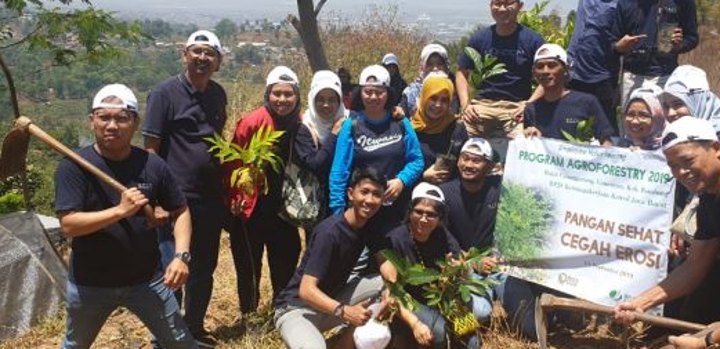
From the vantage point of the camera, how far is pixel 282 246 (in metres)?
5.16

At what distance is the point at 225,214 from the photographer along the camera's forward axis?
16.3 ft

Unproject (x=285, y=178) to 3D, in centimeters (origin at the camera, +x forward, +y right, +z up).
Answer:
(495, -53, -3)

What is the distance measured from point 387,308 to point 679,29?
2.99 meters

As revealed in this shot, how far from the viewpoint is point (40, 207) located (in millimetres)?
11997

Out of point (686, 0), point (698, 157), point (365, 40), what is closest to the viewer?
point (698, 157)

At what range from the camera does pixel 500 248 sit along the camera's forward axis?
4.80 m

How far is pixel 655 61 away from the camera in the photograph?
5.17 metres

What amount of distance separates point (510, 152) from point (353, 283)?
1.45 metres

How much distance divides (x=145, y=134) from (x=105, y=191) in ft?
2.95

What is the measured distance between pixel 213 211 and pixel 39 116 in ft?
142

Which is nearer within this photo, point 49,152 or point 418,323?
point 418,323

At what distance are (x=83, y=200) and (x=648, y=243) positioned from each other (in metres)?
3.32

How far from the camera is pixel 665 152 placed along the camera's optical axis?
3.20m

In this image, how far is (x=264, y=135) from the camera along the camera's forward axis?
4.78 m

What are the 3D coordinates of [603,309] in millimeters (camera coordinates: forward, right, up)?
(3645, 1312, -730)

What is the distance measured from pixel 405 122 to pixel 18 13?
5750 mm

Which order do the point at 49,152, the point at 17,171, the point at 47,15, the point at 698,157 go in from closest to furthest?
the point at 698,157
the point at 17,171
the point at 47,15
the point at 49,152

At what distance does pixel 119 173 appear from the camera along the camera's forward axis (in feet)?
12.5

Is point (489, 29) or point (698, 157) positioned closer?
point (698, 157)

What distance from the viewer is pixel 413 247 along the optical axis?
446 centimetres

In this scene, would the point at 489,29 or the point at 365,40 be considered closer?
the point at 489,29

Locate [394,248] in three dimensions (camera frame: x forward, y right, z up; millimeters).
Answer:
(4505, 228, -490)
